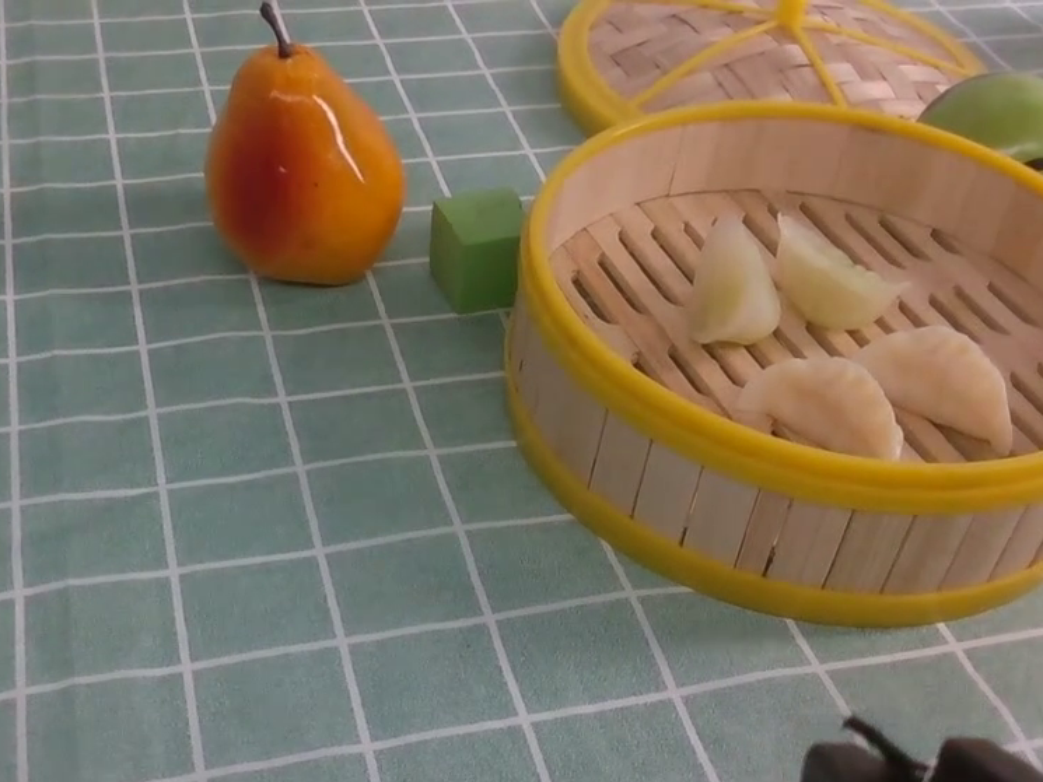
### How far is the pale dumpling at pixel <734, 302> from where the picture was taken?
Looks like 18.2 in.

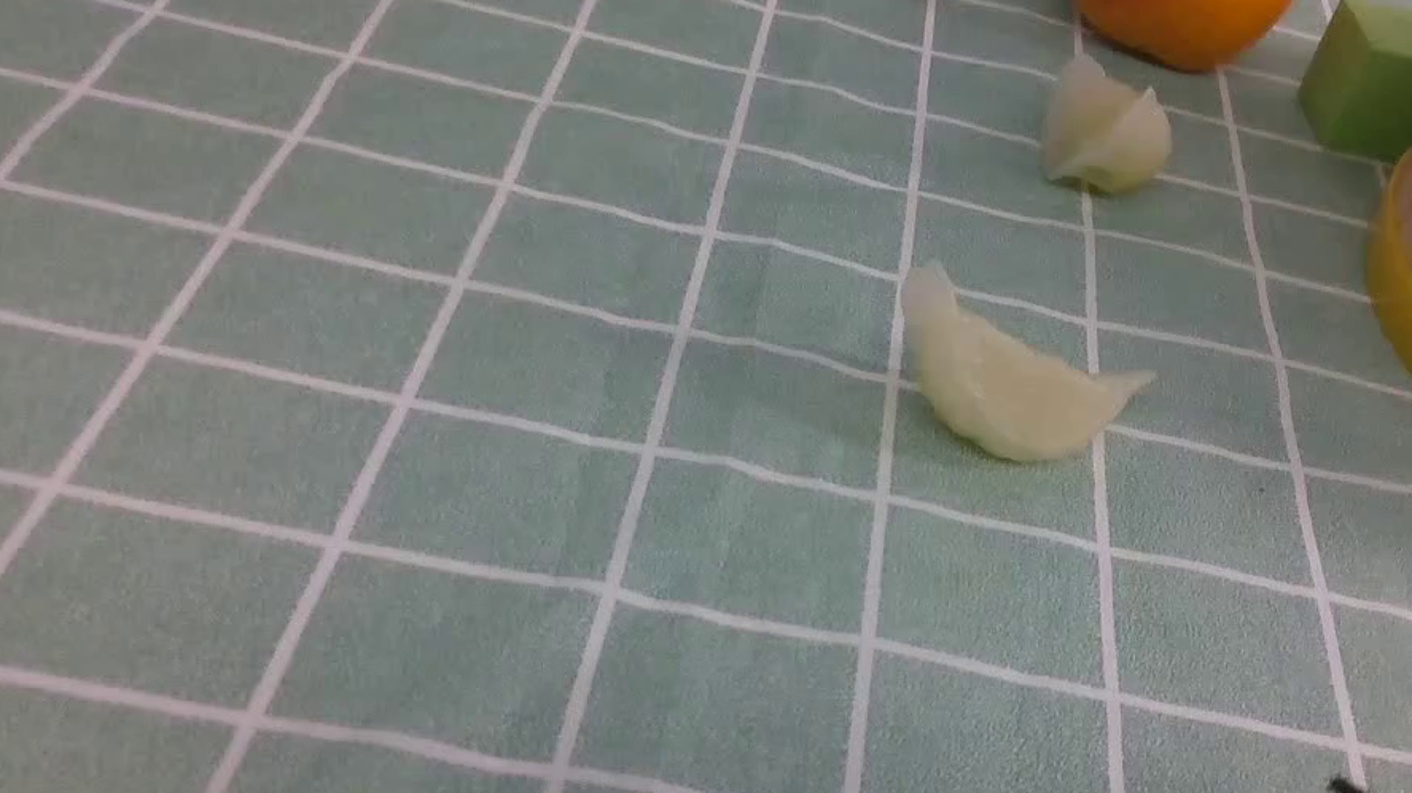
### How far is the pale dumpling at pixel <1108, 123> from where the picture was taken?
Looks like 15.8 in.

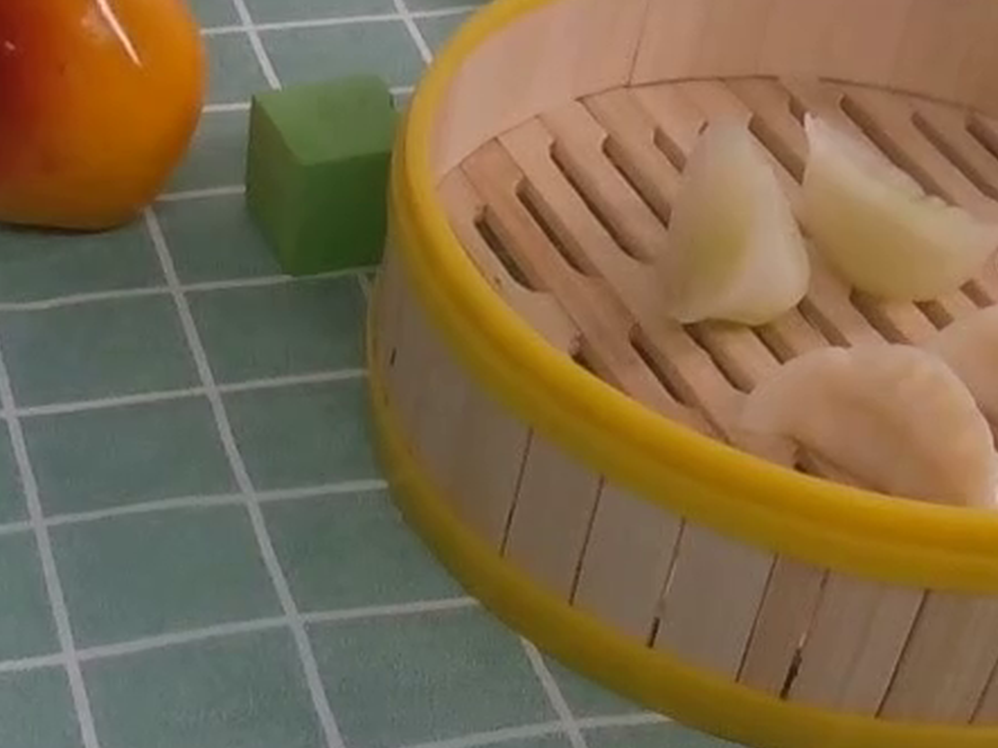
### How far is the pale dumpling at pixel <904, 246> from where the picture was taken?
Looks like 18.5 in.

